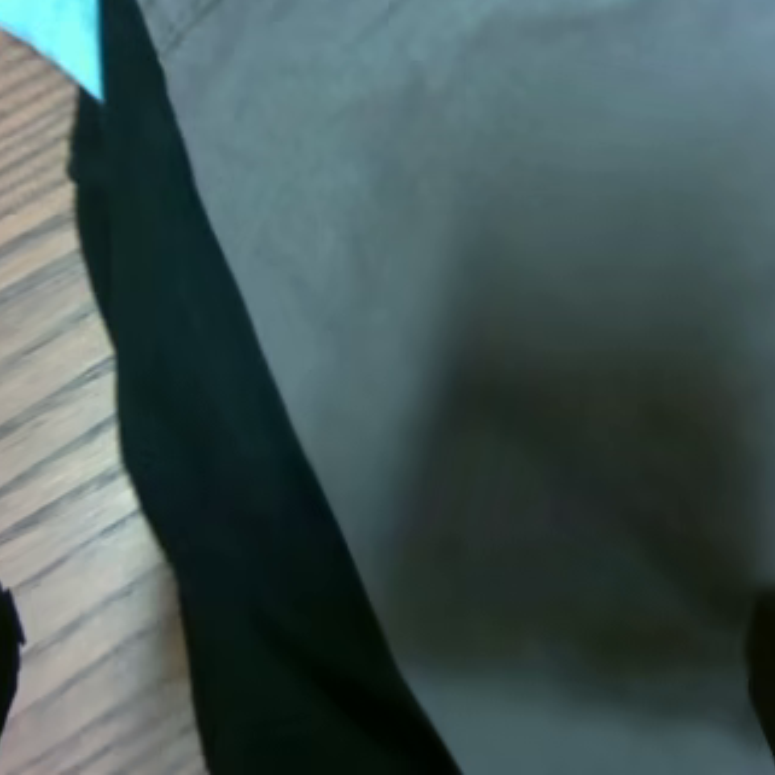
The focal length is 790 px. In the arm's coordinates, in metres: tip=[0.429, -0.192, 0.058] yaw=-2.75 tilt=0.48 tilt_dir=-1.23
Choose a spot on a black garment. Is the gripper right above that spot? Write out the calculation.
Black garment: pixel (305, 703)
Where the gripper would land: (376, 567)
Offset right in the picture ~ -0.012 m
Offset up in the picture ~ -0.025 m
Picture right, in the arm's axes = (cos(yaw), sin(yaw)) = (cos(-2.75), sin(-2.75)) = (-0.924, -0.382)
Picture up, in the arm's axes = (-sin(yaw), cos(yaw)) = (0.382, -0.924)
Move = offset right * picture right + offset up * picture up = -0.012 * (-0.924, -0.382) + (-0.025) * (0.382, -0.924) = (0.002, 0.028) m
Goal = tip + move = (0.429, -0.192) + (0.002, 0.028) = (0.431, -0.164) m
Distance to move = sqrt(0.002**2 + 0.028**2) = 0.028 m
Lined up (within 0.02 m)? 0.028 >= 0.02, so no
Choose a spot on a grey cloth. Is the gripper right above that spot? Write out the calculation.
Grey cloth: pixel (682, 179)
Where the gripper would land: (376, 567)
Offset right in the picture ~ 0.046 m
Offset up in the picture ~ 0.059 m
Picture right, in the arm's axes = (cos(yaw), sin(yaw)) = (cos(-2.75), sin(-2.75)) = (-0.924, -0.382)
Picture up, in the arm's axes = (-sin(yaw), cos(yaw)) = (0.382, -0.924)
Move = offset right * picture right + offset up * picture up = 0.046 * (-0.924, -0.382) + 0.059 * (0.382, -0.924) = (-0.020, -0.072) m
Goal = tip + move = (0.429, -0.192) + (-0.020, -0.072) = (0.409, -0.264) m
Distance to move = sqrt((-0.020)**2 + (-0.072)**2) = 0.075 m
Lined up (within 0.02 m)? 0.075 >= 0.02, so no
